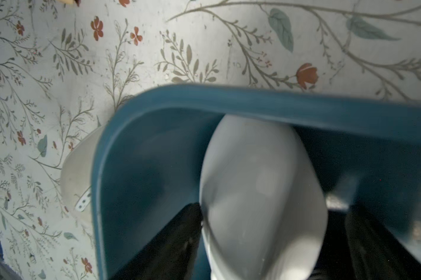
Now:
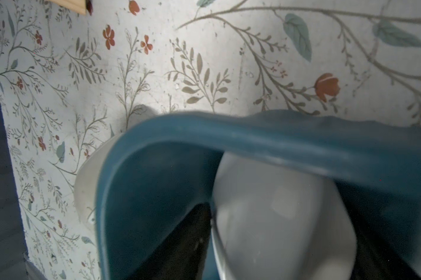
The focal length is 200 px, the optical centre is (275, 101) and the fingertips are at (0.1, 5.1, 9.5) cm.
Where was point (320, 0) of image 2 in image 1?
out of view
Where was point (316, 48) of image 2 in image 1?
[297, 40]
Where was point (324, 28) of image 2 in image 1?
[305, 22]
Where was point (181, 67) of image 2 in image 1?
[171, 58]
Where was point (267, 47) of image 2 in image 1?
[254, 39]
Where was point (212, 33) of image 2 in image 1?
[202, 25]
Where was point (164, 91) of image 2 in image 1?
[153, 81]
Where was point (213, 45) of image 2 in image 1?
[202, 37]
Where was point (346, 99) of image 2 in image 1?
[324, 86]
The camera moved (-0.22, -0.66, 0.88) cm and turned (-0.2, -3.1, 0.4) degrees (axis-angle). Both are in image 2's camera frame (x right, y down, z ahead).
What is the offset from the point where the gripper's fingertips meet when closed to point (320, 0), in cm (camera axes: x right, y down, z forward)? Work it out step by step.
Match in image 1: out of view, so can't triangulate
Depth by eye ~ 8.8 cm
Right of the camera ~ 2.0 cm
Down from the camera ~ -4.2 cm
Offset = (right, down, depth) - fingertips = (2.0, -4.2, 8.8) - (0.1, 5.1, 9.5) = (1.9, -9.3, -0.7) cm
Between the fingers? no
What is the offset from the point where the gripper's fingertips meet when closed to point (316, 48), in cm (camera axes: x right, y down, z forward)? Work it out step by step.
Match in image 1: (297, 40)
Lens distortion: small
Without the rotation = (297, 40) rotated by (0.2, 3.1, -0.4) degrees = (308, 39)
Disparity in y = 39 - 48 = -9 px, too small to triangulate
Depth by eye ~ 9.2 cm
Right of the camera = (x - centre x) * depth / focal length = (316 - 275) * 9.2 / 200 = 1.9 cm
Down from the camera = (y - centre y) * depth / focal length = (48 - 101) * 9.2 / 200 = -2.4 cm
Offset = (right, down, depth) - fingertips = (1.9, -2.4, 9.2) - (0.1, 5.1, 9.5) = (1.8, -7.5, -0.3) cm
Between the fingers? no
